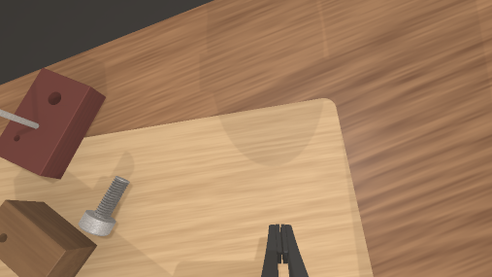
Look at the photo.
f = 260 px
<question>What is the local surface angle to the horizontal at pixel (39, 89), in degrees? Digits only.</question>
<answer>0</answer>
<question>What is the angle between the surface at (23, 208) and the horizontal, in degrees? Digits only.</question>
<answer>89</answer>
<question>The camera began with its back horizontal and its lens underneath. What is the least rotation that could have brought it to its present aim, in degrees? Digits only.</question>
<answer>18</answer>
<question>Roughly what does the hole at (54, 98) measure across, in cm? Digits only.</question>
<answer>1.2</answer>
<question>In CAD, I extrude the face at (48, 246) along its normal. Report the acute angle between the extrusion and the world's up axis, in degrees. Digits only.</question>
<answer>0</answer>
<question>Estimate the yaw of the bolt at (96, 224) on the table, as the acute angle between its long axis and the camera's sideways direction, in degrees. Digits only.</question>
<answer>63</answer>
